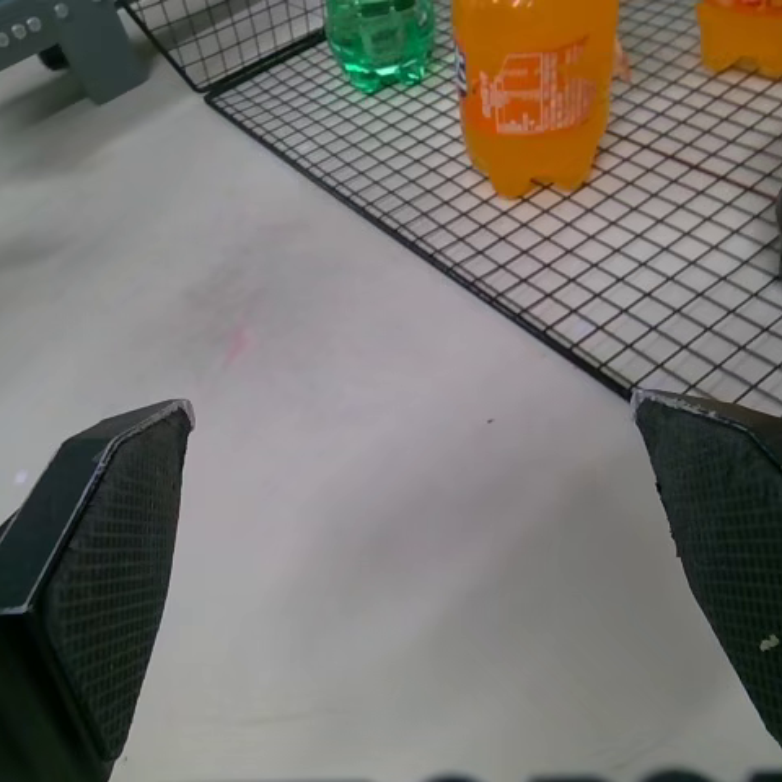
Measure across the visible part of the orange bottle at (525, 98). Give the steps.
Actual span ≈ 6.0 cm
Opposite edges: (460, 98), (608, 98)
Span in pixels = 608 − 460 = 148 px
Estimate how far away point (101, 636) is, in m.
0.067
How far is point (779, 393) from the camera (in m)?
0.202
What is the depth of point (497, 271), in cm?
26.6
